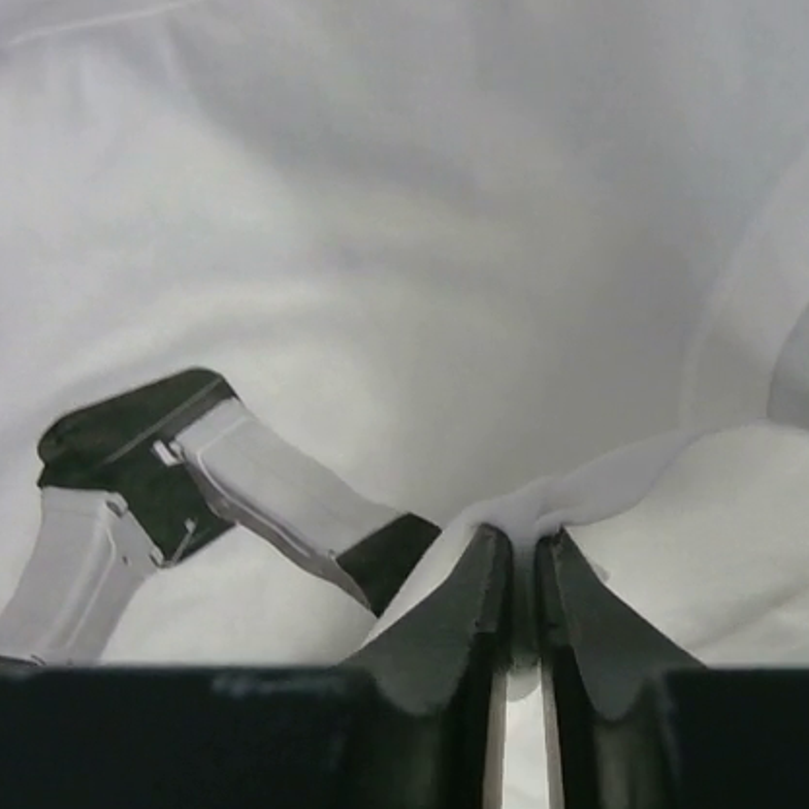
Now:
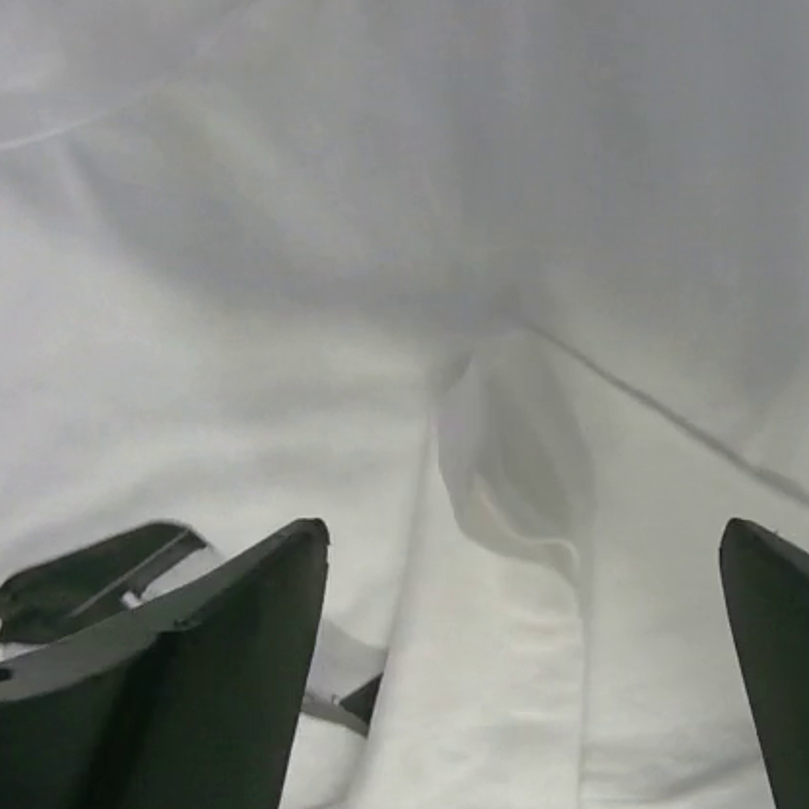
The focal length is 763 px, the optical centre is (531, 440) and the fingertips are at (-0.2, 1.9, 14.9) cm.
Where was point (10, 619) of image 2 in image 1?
[52, 462]
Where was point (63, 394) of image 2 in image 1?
[129, 244]
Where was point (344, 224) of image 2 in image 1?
[383, 104]
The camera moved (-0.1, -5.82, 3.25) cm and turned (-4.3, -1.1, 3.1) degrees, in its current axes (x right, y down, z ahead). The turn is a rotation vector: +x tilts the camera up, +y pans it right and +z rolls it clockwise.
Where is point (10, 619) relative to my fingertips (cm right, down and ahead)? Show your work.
In image 1: (52, 462)
Lens distortion: small
Corrected for the turn = (52, 462) rotated by (4.3, 1.1, -3.1) degrees = (73, 430)
Parallax in y = 430 - 619 = -189 px
Pixels from centre = 430 - 440 = -10 px
Depth = (focal length × move down - pixels from centre × move ahead) / parallax = (763 × (-5.82) - (-10) × 3.25) / (-189) = (-4440.66 - (-32.5)) / (-189) = -4408.16 / (-189) = 23.3 cm
Right of the camera ≈ -16.2 cm
Down from the camera ≈ 5.5 cm
Offset = (right, down, depth) - fingertips = (-16.2, 5.5, 23.3) - (-0.2, 1.9, 14.9) = (-16.0, 3.6, 8.4) cm
Between the fingers? no
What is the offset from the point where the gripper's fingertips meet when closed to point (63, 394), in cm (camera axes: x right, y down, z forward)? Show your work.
In image 1: (129, 244)
Lens distortion: small
Corrected for the turn = (129, 244) rotated by (4.3, 1.1, -3.1) degrees = (128, 206)
Parallax in y = 206 - 394 = -188 px
Pixels from centre = 206 - 440 = -234 px
Depth = (focal length × move down - pixels from centre × move ahead) / parallax = (763 × (-5.82) - (-234) × 3.25) / (-188) = (-4440.66 - (-760.5)) / (-188) = -3680.16 / (-188) = 19.6 cm
Right of the camera ≈ -12.2 cm
Down from the camera ≈ -1.2 cm
Offset = (right, down, depth) - fingertips = (-12.2, -1.2, 19.6) - (-0.2, 1.9, 14.9) = (-12.0, -3.1, 4.7) cm
Between the fingers? no
